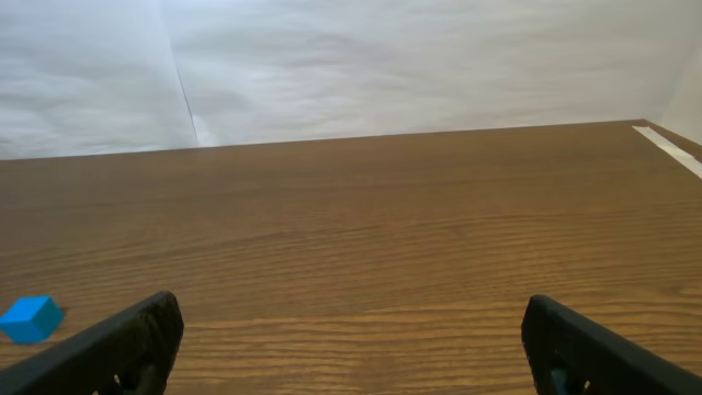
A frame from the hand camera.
(1) Give the lateral move that would center the gripper on the blue cube. (in mm)
Solution: left: 261
(2) vertical distance from gripper axis to the blue cube (gripper frame)? (in mm)
Solution: down: 148
(3) How far must you still advance to be level with the blue cube? (in mm) Digits only.
Solution: 134
